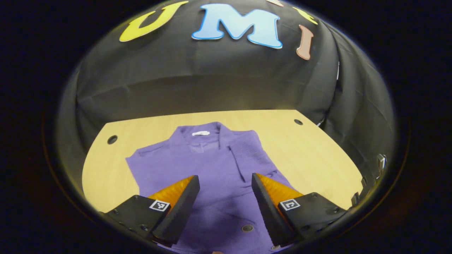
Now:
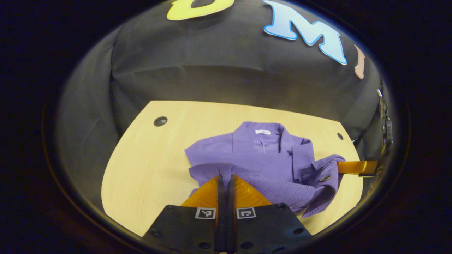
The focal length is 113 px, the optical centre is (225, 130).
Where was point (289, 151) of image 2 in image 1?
[229, 146]
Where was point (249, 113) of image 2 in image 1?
[191, 119]
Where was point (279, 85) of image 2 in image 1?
[213, 86]
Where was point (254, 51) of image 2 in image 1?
[183, 59]
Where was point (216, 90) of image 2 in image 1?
[157, 103]
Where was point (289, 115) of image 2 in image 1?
[233, 114]
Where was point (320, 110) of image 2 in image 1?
[268, 102]
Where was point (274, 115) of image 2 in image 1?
[217, 117]
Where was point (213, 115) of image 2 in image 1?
[154, 127]
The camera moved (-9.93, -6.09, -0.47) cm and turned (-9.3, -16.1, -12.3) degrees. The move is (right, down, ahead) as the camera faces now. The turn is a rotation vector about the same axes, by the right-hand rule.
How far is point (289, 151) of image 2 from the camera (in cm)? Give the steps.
Same point in image 1: (229, 146)
Lens distortion: too large to triangulate
Depth by eye ~ 30.6 cm
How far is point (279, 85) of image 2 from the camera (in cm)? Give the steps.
Same point in image 1: (213, 86)
Lens distortion: too large to triangulate
Depth by eye ~ 38.8 cm
